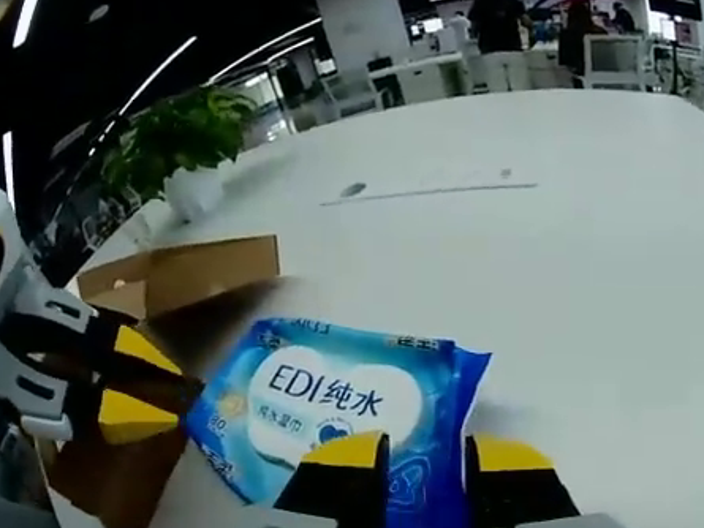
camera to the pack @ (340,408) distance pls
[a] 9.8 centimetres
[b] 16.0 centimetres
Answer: [b] 16.0 centimetres
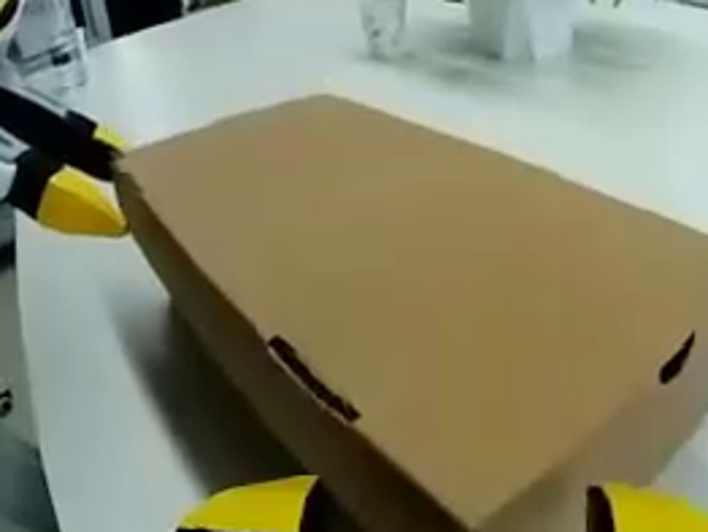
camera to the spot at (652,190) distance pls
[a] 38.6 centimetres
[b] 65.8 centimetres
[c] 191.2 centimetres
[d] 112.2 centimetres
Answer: [a] 38.6 centimetres
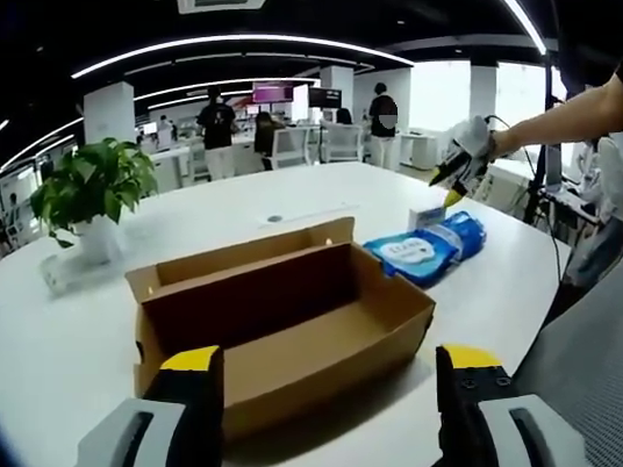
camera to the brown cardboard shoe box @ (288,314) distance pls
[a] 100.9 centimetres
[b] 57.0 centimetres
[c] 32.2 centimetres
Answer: [c] 32.2 centimetres
